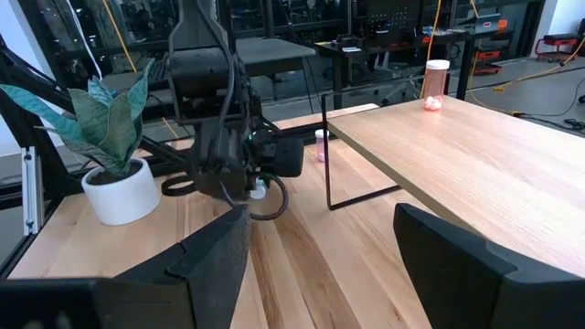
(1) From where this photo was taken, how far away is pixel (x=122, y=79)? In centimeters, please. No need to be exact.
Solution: The camera is 118 cm from pixel (x=122, y=79).
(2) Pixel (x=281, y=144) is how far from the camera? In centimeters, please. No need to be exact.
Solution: It's 44 cm away.
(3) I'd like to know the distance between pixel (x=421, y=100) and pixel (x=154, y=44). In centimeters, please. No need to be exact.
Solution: About 357 cm, straight-line.
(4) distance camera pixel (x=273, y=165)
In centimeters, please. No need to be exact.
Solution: Roughly 43 cm.
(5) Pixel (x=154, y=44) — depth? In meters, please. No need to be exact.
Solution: It's 3.27 m away.
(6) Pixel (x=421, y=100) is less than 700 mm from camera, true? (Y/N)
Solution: Y.
